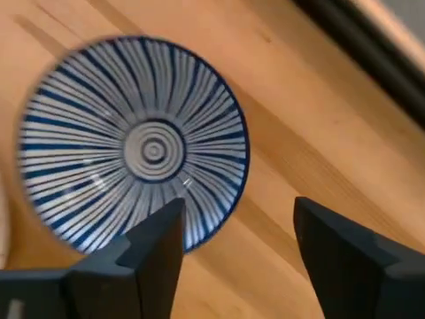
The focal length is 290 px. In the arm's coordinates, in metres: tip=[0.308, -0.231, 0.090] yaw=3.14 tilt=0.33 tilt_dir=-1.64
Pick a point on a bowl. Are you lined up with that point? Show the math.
Bowl: at (135, 145)
Spot straight below the gripper: (231, 189)
Error right in the picture ≈ -0.062 m
Error up in the picture ≈ 0.026 m
Picture right, in the arm's axes = (cos(yaw), sin(yaw)) = (cos(3.14), sin(3.14)) = (-1.000, 0.002)
Picture up, in the arm's axes = (-sin(yaw), cos(yaw)) = (-0.002, -1.000)
Move = error right × picture right + error up × picture up = -0.062 × (-1.000, 0.002) + 0.026 × (-0.002, -1.000) = (0.062, -0.026) m
Goal = tip + move = (0.308, -0.231) + (0.062, -0.026) = (0.370, -0.257) m
Length of the move = √(0.062² + (-0.026)²) = 0.067 m
Lined up (within 0.02 m)? 0.067 ≥ 0.02, so no
